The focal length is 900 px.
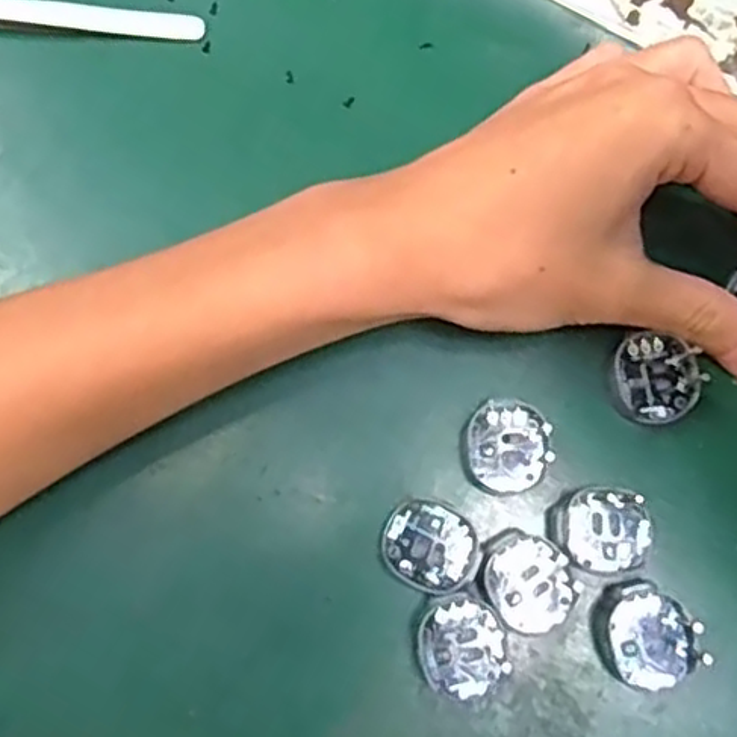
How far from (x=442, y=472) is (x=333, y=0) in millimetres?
168

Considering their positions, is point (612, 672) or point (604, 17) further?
point (604, 17)

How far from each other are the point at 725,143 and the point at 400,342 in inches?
4.46

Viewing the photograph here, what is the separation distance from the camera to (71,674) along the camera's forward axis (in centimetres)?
27.6

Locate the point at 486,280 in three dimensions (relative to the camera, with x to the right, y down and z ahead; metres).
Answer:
(0.032, -0.024, 0.244)

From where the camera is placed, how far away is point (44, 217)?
301 mm

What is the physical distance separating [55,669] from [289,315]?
129 millimetres

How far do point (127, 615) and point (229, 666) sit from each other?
1.34 inches

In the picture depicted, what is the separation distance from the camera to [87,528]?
28.2 cm

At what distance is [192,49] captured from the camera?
1.010ft

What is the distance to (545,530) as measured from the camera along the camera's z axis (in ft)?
0.901

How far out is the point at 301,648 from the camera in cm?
27.5

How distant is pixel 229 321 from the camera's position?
236 millimetres

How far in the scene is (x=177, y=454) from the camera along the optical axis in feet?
0.933

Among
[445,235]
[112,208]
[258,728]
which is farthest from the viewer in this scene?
[112,208]

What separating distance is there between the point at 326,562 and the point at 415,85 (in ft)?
0.528

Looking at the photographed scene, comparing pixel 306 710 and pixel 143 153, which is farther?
pixel 143 153

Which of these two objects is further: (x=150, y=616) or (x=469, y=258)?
(x=150, y=616)

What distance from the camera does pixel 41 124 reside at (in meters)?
0.306

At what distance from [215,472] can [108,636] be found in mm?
55

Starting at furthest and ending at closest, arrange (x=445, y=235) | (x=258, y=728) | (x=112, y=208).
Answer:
1. (x=112, y=208)
2. (x=258, y=728)
3. (x=445, y=235)

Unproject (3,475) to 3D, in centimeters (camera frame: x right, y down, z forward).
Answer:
(-9.6, 2.8, 24.4)

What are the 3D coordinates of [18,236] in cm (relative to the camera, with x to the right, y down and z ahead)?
(-11.7, -4.4, 29.9)
